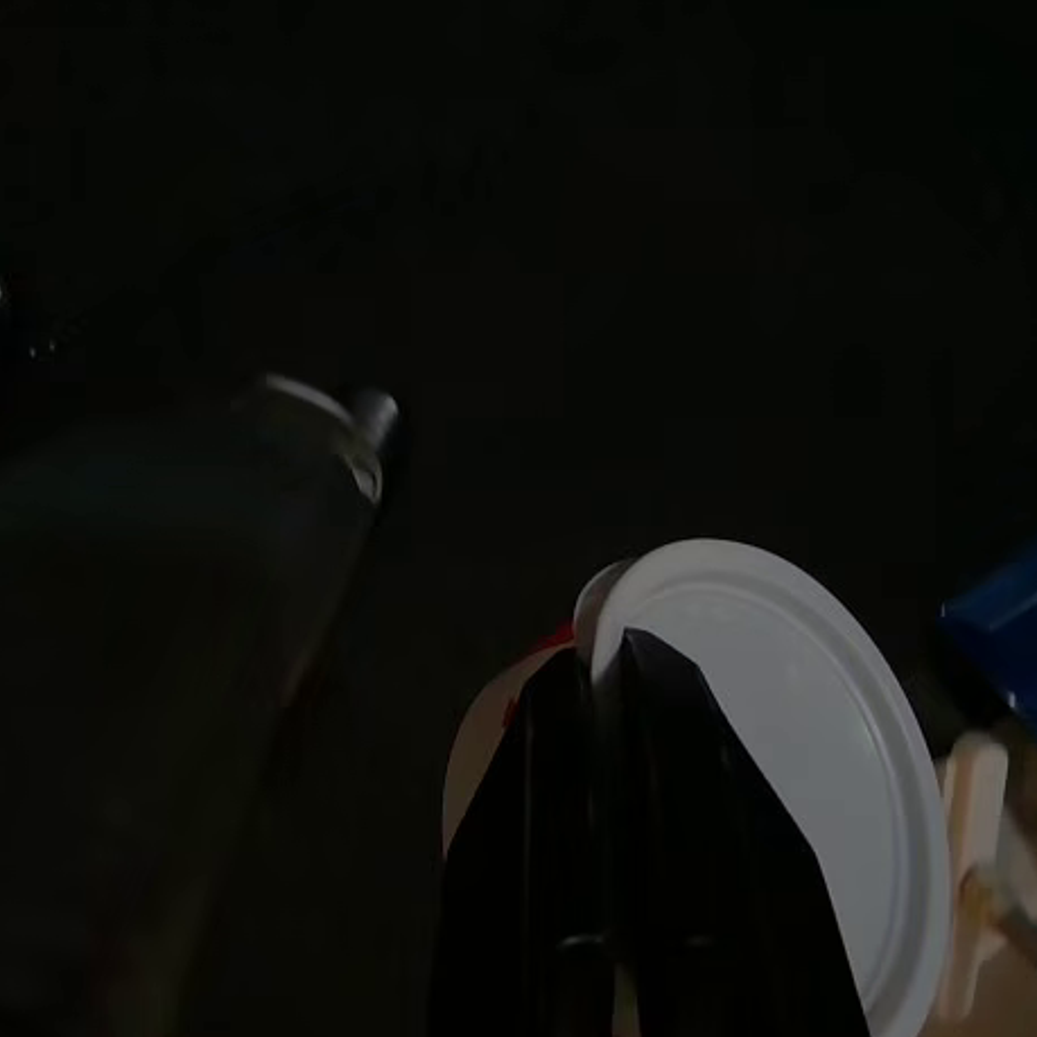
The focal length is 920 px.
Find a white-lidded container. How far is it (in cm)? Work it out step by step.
Location: (803, 778)
Edges: (651, 554), (944, 945)
Span in pixels = √((944 - 651)² + (945 - 554)²) = 489 px
Actual span ≈ 6.6 cm
Distance from the camera = focal length · actual span / span in pixels = 920 · 6.6 / 489 = 12.4 cm
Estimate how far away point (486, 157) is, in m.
0.646
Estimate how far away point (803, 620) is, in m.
0.139
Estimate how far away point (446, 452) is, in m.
0.679
